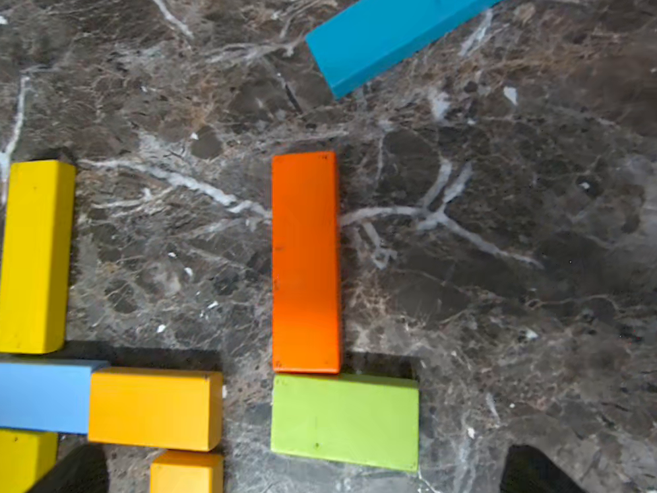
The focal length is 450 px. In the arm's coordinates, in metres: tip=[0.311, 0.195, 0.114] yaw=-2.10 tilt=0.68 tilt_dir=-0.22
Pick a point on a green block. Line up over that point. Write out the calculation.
Green block: at (345, 421)
Spot straight below the gripper: (355, 385)
Offset right in the picture ≈ -0.004 m
Offset up in the picture ≈ -0.014 m
Picture right, in the arm's axes = (cos(yaw), sin(yaw)) = (cos(-2.10), sin(-2.10)) = (-0.505, -0.863)
Picture up, in the arm's axes = (-sin(yaw), cos(yaw)) = (0.863, -0.505)
Move = offset right · picture right + offset up · picture up = -0.004 · (-0.505, -0.863) + (-0.014) · (0.863, -0.505) = (-0.010, 0.011) m
Goal = tip + move = (0.311, 0.195) + (-0.010, 0.011) = (0.301, 0.206) m
Length of the move = √((-0.010)² + 0.011²) = 0.015 m
Lined up before moving (within 0.02 m)? 0.015 < 0.02, so yes
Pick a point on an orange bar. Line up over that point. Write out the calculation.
Orange bar: at (305, 262)
Spot straight below the gripper: (355, 385)
Offset right in the picture ≈ -0.021 m
Offset up in the picture ≈ 0.047 m
Picture right, in the arm's axes = (cos(yaw), sin(yaw)) = (cos(-2.10), sin(-2.10)) = (-0.505, -0.863)
Picture up, in the arm's axes = (-sin(yaw), cos(yaw)) = (0.863, -0.505)
Move = offset right · picture right + offset up · picture up = -0.021 · (-0.505, -0.863) + 0.047 · (0.863, -0.505) = (0.051, -0.006) m
Goal = tip + move = (0.311, 0.195) + (0.051, -0.006) = (0.362, 0.189) m
Length of the move = √(0.051² + (-0.006)²) = 0.051 m
Lined up before moving (within 0.02 m)? 0.051 ≥ 0.02, so no
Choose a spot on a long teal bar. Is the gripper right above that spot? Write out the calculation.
Long teal bar: at (410, 10)
Spot straight below the gripper: (355, 385)
Offset right in the picture ≈ 0.028 m
Offset up in the picture ≈ 0.150 m
Picture right, in the arm's axes = (cos(yaw), sin(yaw)) = (cos(-2.10), sin(-2.10)) = (-0.505, -0.863)
Picture up, in the arm's axes = (-sin(yaw), cos(yaw)) = (0.863, -0.505)
Move = offset right · picture right + offset up · picture up = 0.028 · (-0.505, -0.863) + 0.150 · (0.863, -0.505) = (0.115, -0.100) m
Goal = tip + move = (0.311, 0.195) + (0.115, -0.100) = (0.426, 0.095) m
Length of the move = √(0.115² + (-0.100)²) = 0.152 m
Lined up (within 0.02 m)? 0.152 ≥ 0.02, so no
